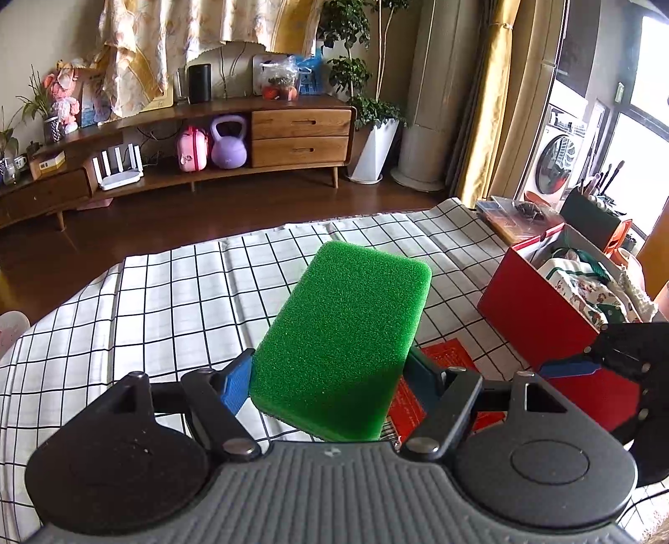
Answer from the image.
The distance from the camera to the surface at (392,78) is 151.2 centimetres.
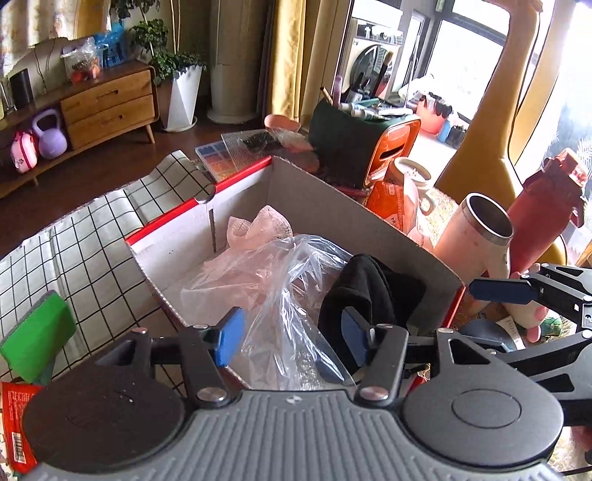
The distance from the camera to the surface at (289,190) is 35.7 centimetres.
